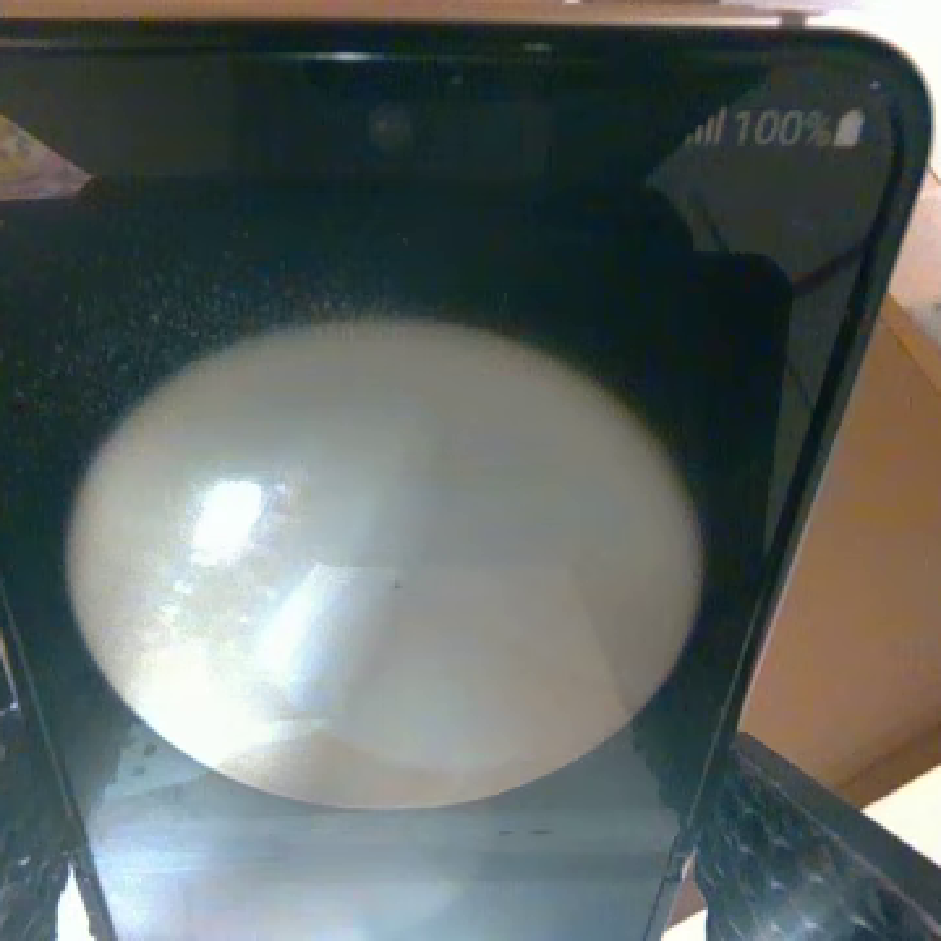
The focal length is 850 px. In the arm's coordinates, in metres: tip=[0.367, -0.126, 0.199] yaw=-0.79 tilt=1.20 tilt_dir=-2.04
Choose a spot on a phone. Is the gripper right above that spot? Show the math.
Phone: at (385, 299)
Spot straight below the gripper: (387, 772)
Gap right in the image ≈ 0.028 m
Gap up in the image ≈ 0.033 m
Image right, in the arm's axes = (cos(yaw), sin(yaw)) = (cos(-0.79), sin(-0.79)) = (0.704, -0.710)
Image up, in the arm's axes = (-sin(yaw), cos(yaw)) = (0.710, 0.704)
Move = gap right · image right + gap up · image up = 0.028 · (0.704, -0.710) + 0.033 · (0.710, 0.704) = (0.043, 0.003) m
New position = tip + move = (0.367, -0.126) + (0.043, 0.003) = (0.410, -0.123) m
Length of the move = √(0.043² + 0.003²) = 0.043 m
Lined up (within 0.02 m)? 0.043 ≥ 0.02, so no
